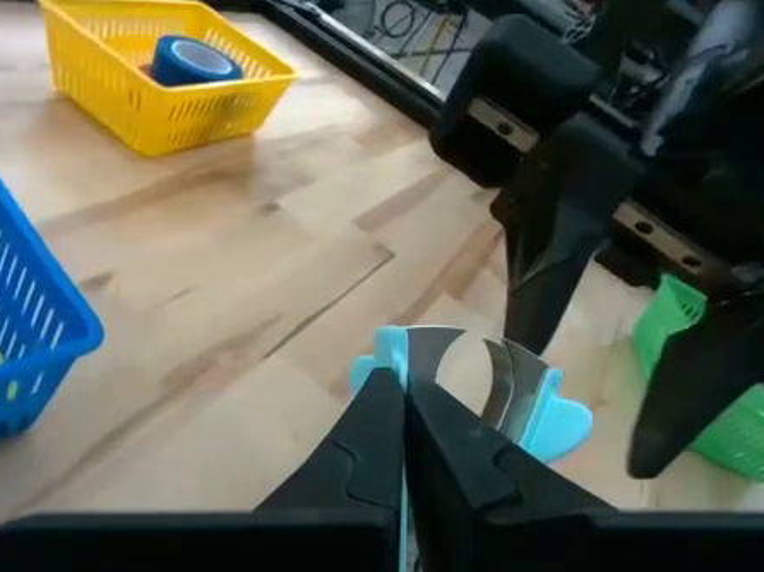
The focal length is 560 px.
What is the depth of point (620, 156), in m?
0.176
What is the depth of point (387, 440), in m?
0.076
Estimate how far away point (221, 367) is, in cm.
28.2
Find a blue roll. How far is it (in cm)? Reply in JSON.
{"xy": [192, 62], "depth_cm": 39.5}
